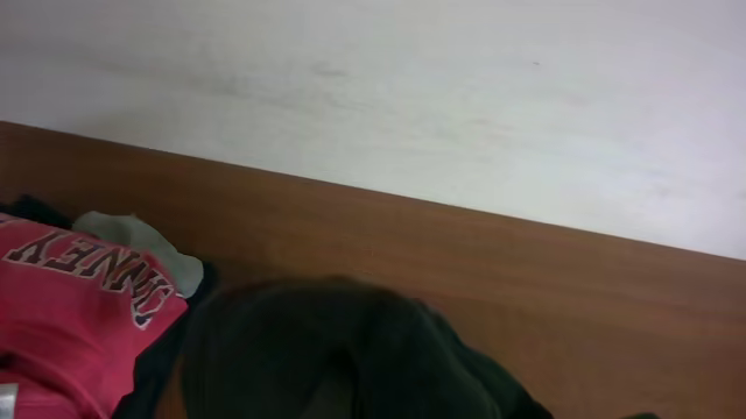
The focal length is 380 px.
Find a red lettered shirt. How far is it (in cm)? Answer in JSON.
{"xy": [91, 304], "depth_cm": 26.0}
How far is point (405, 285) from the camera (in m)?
0.453
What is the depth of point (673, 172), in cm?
46.7
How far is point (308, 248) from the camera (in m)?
0.466
